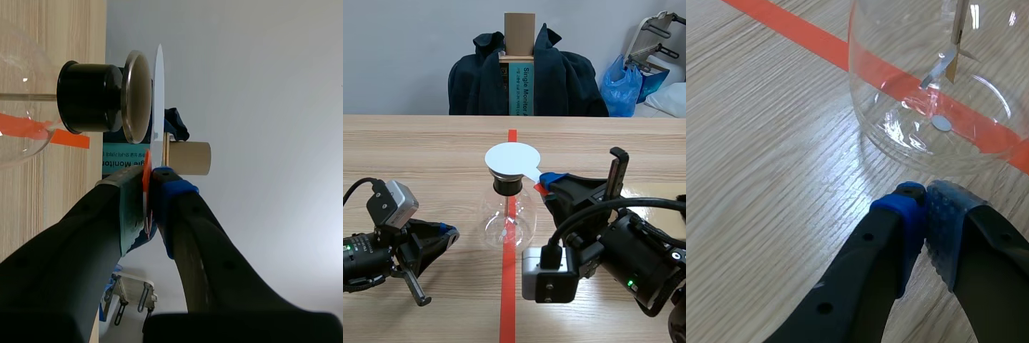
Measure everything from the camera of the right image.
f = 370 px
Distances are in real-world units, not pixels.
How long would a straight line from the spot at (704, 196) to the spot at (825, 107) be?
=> 7.6 centimeters
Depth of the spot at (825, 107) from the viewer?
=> Depth: 20.4 centimeters.
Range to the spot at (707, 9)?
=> The depth is 26.4 centimeters.
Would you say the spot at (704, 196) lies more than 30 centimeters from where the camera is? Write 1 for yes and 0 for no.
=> 0
